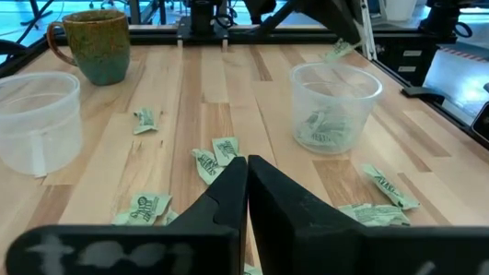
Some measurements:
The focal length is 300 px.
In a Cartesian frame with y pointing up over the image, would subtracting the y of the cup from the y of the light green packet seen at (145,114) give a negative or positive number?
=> negative
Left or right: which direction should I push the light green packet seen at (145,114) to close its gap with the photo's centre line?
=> right
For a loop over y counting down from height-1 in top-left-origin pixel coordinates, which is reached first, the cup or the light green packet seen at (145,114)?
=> the light green packet
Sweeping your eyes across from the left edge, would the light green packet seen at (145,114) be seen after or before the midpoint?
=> before
